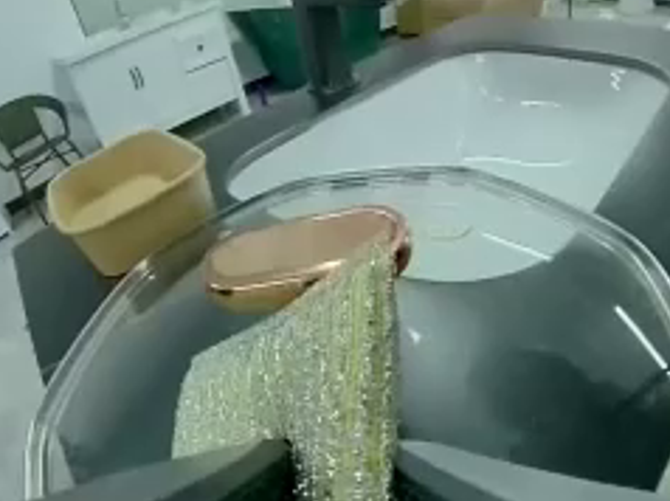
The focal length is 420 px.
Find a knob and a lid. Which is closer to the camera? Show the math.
Knob: pixel (308, 251), depth ≈ 14.0 cm
Lid: pixel (567, 375), depth ≈ 16.2 cm
Depths: 14.0 < 16.2
Closer: knob
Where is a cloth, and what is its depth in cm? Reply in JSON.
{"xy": [347, 488], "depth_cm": 8.2}
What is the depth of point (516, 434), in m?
0.150
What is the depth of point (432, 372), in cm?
17.9
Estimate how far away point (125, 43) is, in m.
2.180
